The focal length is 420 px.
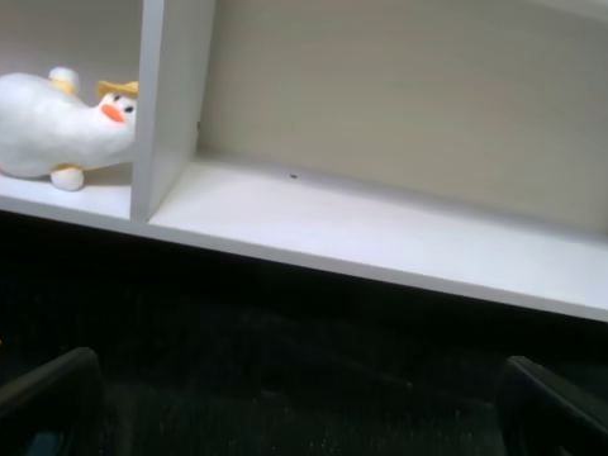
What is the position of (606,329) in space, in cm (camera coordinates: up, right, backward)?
(-10.8, 31.9, -43.7)

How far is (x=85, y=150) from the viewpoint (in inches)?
11.07

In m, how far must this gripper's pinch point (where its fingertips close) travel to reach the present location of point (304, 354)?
0.228

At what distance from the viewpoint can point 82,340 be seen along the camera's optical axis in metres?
0.285

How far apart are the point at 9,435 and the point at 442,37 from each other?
43.0 cm

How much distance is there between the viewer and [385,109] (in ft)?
1.388

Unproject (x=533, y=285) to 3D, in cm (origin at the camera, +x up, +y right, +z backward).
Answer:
(-4.6, 18.2, -32.9)

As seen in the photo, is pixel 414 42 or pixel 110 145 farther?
pixel 414 42

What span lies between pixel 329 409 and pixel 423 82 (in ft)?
1.030

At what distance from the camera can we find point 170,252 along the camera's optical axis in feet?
1.283

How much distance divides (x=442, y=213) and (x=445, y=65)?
0.473 ft

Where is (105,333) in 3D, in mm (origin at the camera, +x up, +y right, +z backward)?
(-76, -143, -295)

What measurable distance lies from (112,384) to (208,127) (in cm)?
26.4

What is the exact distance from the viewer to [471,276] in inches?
12.53

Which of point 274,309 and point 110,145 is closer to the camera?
point 110,145

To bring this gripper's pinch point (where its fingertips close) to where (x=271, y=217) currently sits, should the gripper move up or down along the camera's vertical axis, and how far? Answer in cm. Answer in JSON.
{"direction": "up", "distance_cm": 4.0}

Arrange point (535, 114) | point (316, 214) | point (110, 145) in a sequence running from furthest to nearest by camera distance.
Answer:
point (535, 114)
point (316, 214)
point (110, 145)

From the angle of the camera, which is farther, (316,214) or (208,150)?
(208,150)

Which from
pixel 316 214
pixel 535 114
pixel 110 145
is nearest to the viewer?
pixel 110 145

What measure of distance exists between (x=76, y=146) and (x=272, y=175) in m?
0.180

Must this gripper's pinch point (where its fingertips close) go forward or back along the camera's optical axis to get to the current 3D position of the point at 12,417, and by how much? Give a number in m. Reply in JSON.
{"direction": "back", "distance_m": 0.032}

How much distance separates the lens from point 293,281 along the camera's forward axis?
392 mm

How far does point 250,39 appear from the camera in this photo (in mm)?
391

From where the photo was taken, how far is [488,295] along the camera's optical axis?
31.4cm

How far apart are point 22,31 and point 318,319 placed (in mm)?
385

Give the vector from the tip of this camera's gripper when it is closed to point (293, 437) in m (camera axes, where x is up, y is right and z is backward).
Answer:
(-0.099, -0.006, -0.157)

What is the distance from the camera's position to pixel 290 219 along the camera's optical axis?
33.6 cm
